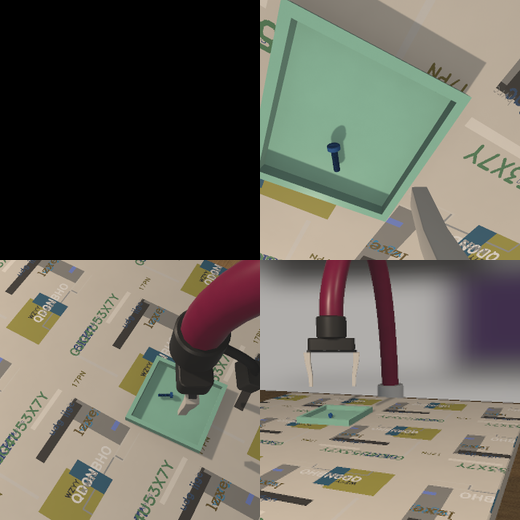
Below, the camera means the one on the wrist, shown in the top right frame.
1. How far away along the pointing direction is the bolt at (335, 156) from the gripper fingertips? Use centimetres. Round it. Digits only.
7
